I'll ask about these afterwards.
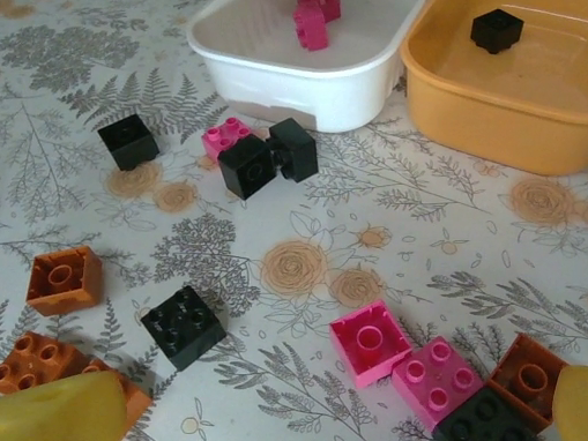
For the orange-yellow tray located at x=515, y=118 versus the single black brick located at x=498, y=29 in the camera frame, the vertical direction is down.
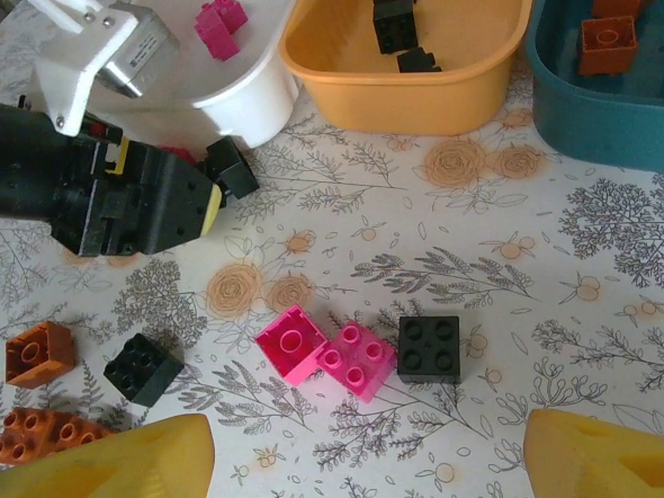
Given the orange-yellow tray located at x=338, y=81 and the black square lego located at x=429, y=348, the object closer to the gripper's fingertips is the black square lego.
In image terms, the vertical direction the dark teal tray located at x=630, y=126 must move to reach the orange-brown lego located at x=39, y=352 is down.
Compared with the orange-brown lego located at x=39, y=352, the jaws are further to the right in the image.
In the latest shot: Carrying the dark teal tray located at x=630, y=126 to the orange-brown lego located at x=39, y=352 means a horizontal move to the left in the frame.
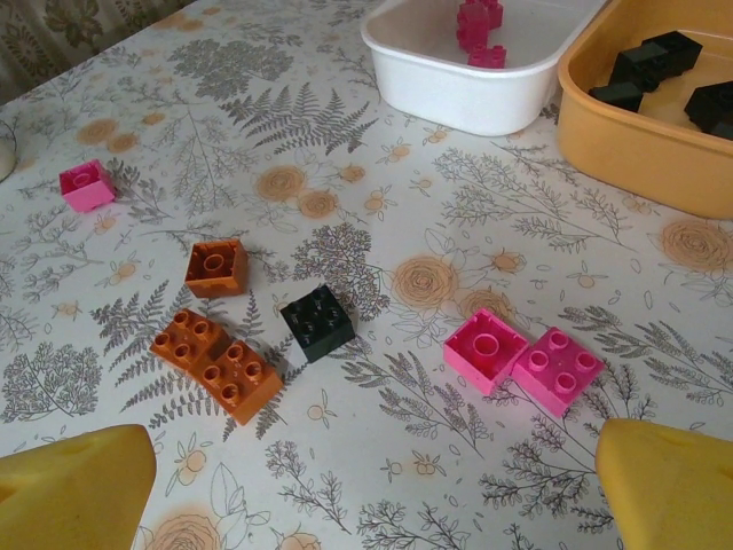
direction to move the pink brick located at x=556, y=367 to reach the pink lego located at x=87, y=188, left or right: left
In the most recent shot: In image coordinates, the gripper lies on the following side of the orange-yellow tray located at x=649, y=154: left.
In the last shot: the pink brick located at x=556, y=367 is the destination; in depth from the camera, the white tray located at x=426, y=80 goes closer
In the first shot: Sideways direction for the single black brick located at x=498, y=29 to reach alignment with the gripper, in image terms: left.
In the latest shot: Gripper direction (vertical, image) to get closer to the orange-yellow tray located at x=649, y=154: up.
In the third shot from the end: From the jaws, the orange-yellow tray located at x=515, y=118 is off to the right as seen in the photo.
